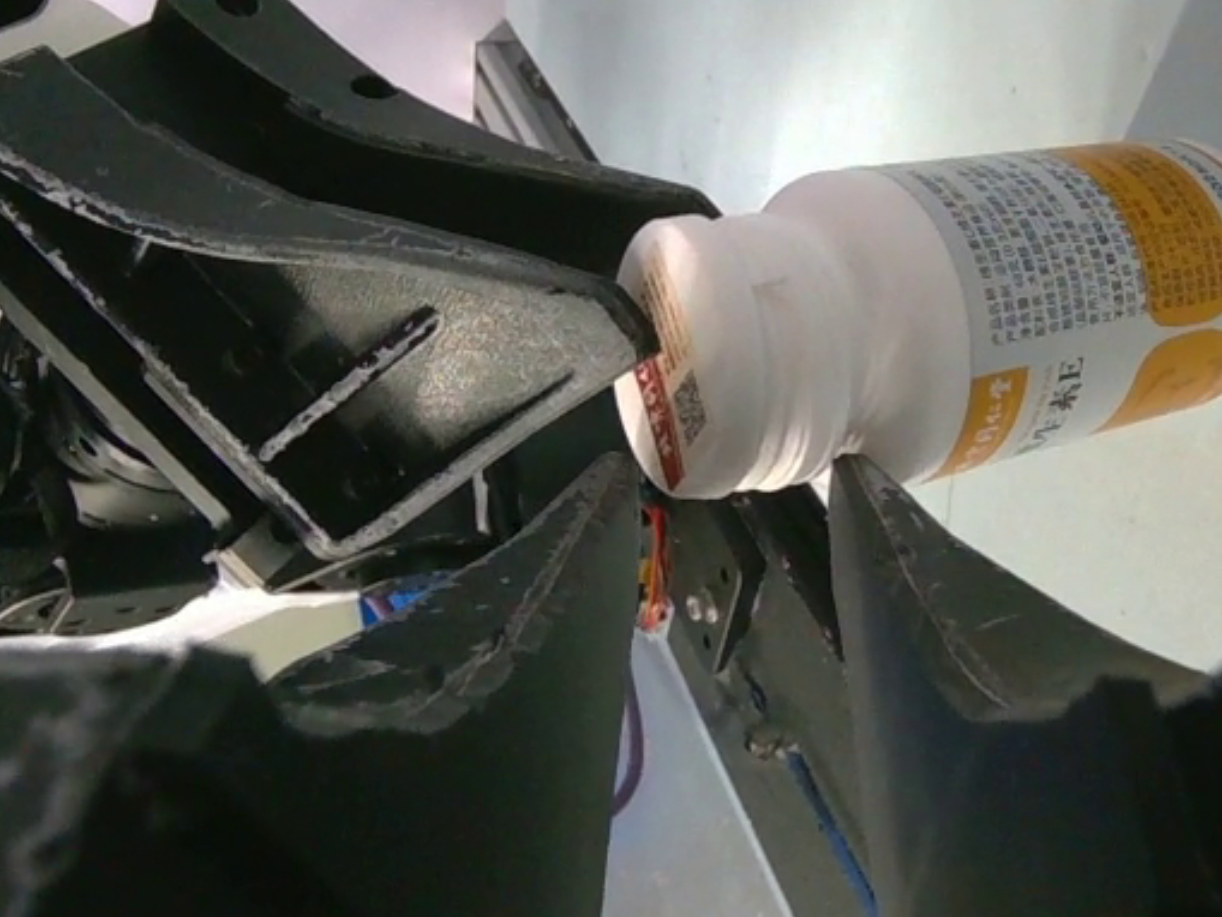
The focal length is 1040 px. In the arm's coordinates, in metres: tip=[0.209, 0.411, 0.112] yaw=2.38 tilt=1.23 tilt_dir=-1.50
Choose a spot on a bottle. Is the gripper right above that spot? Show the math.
Bottle: pixel (954, 313)
Spot straight below the gripper: (1213, 401)
Gap right in the picture ≈ 0.015 m, after correcting for the viewing angle (in raw pixels, the point is left of the landing spot)
Gap up in the picture ≈ 0.024 m
Picture right, in the arm's axes = (cos(yaw), sin(yaw)) = (cos(2.38), sin(2.38)) = (-0.724, 0.690)
Picture up, in the arm's axes = (-sin(yaw), cos(yaw)) = (-0.690, -0.724)
Move = gap right × picture right + gap up × picture up = 0.015 × (-0.724, 0.690) + 0.024 × (-0.690, -0.724) = (-0.027, -0.007) m
Goal = tip + move = (0.209, 0.411) + (-0.027, -0.007) = (0.182, 0.404) m
Length of the move = √((-0.027)² + (-0.007)²) = 0.028 m
Lined up (within 0.02 m)? 0.028 ≥ 0.02, so no
